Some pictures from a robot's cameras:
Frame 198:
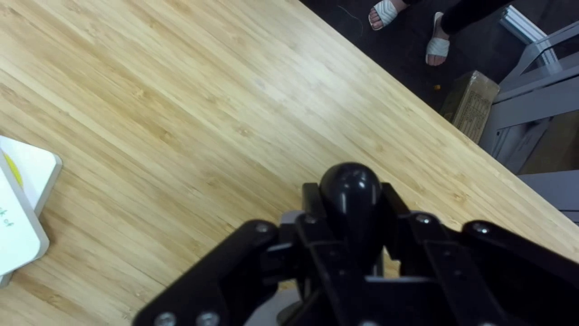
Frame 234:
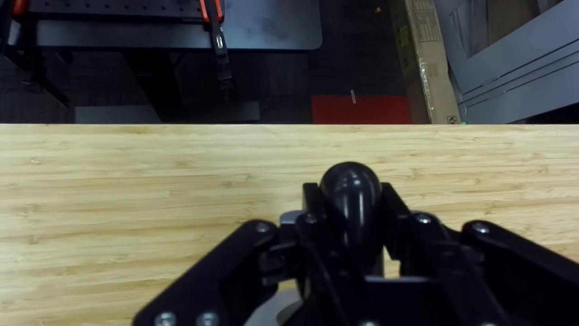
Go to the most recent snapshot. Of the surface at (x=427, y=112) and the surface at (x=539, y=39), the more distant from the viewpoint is the surface at (x=427, y=112).
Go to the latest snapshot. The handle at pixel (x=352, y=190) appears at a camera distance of 6.1 inches.
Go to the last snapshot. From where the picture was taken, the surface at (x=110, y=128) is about 12.3 inches away.
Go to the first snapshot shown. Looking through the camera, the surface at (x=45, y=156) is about 8.8 inches away.
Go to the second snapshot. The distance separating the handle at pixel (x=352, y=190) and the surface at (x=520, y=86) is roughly 53.6 inches.
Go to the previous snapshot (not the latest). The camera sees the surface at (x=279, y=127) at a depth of 11.0 inches.
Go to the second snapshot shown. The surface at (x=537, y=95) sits 45.5 inches from the camera.
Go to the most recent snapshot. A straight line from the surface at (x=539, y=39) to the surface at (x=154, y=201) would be 52.1 inches long.
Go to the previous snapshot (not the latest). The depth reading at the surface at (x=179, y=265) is 9.7 inches.
